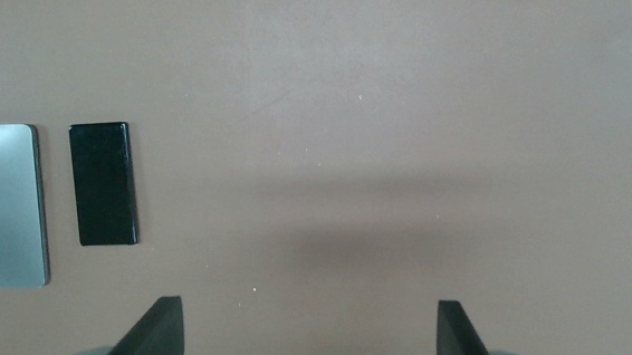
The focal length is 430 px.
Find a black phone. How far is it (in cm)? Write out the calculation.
Location: (101, 153)
Edge pixels: (98, 123), (110, 243)
Span in pixels = sqrt((110 - 98)**2 + (243 - 123)**2) = 121 px
Real span ~ 15.4 cm
Distance = focal length * real span / span in pixels = 430 * 15.4 / 121 = 54.7 cm
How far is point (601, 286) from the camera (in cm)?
56.2
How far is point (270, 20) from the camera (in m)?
0.529
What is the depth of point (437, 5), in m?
0.526
